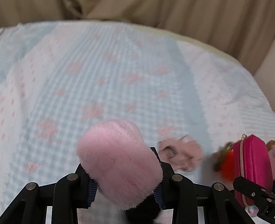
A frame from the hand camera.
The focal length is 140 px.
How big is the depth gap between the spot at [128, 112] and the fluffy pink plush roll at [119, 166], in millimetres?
234 mm.
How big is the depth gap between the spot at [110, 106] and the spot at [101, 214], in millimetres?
131 mm.
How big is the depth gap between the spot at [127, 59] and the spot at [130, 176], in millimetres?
352 mm.
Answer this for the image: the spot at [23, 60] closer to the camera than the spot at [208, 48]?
Yes.
